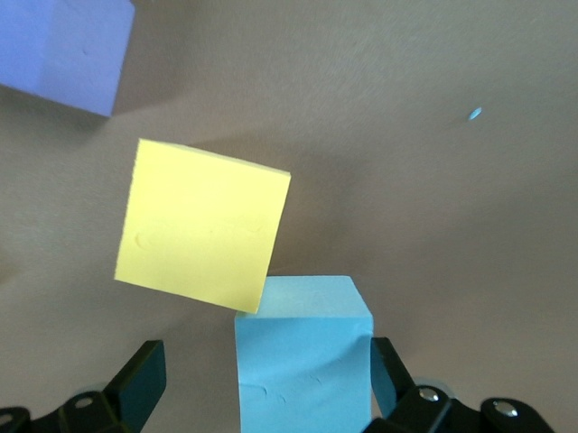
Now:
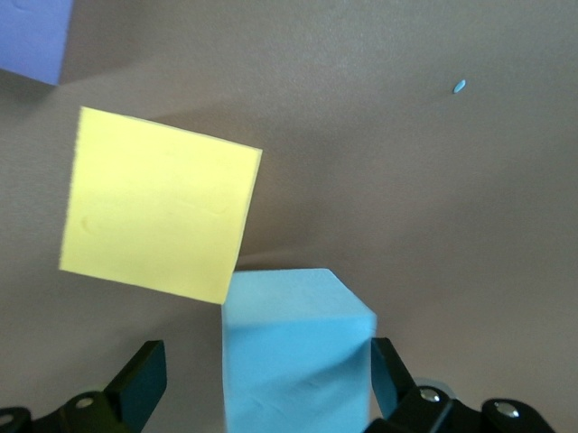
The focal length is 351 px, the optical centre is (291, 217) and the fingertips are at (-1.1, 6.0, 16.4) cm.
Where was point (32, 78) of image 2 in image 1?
[92, 112]
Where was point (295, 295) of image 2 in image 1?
[307, 297]
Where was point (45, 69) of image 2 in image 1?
[103, 103]
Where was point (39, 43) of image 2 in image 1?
[99, 82]
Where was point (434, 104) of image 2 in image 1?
[451, 130]
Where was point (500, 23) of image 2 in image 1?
[514, 55]
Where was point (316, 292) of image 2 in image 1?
[327, 295]
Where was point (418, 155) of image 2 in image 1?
[435, 177]
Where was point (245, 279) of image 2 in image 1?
[268, 282]
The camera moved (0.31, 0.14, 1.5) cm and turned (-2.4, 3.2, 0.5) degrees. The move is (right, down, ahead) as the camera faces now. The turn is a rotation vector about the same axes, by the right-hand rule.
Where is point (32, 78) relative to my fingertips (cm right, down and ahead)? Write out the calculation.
Match in image 1: (92, 112)
Lens distortion: small
With the camera's turn undone = (92, 112) rotated by (2.4, -3.2, -0.5) degrees = (61, 94)
Disparity in x = 61 - 32 = 29 px
Pixels from centre = 61 - 291 = -230 px
Depth = (focal length * move right - pixels from centre * move ahead) / disparity = (351 * 0.31 - (-230) * 1.5) / 29 = (108.81 - (-345)) / 29 = 453.81 / 29 = 15.6 cm
Right of the camera: about -11.7 cm
Down from the camera: about -6.4 cm
Offset = (right, down, depth) - fingertips = (-11.7, -6.4, 15.6) - (-1.1, 6.0, 16.4) = (-10.6, -12.4, -0.8) cm
Between the fingers? no
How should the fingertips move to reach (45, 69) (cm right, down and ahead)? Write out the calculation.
Match in image 1: (103, 103)
Lens distortion: small
With the camera's turn undone = (103, 103) rotated by (2.4, -3.2, -0.5) degrees = (73, 84)
Disparity in x = 73 - 45 = 28 px
Pixels from centre = 73 - 291 = -218 px
Depth = (focal length * move right - pixels from centre * move ahead) / disparity = (351 * 0.31 - (-218) * 1.5) / 28 = (108.81 - (-327)) / 28 = 435.81 / 28 = 15.6 cm
Right of the camera: about -11.1 cm
Down from the camera: about -6.7 cm
Offset = (right, down, depth) - fingertips = (-11.1, -6.7, 15.6) - (-1.1, 6.0, 16.4) = (-10.0, -12.7, -0.8) cm
Between the fingers? no
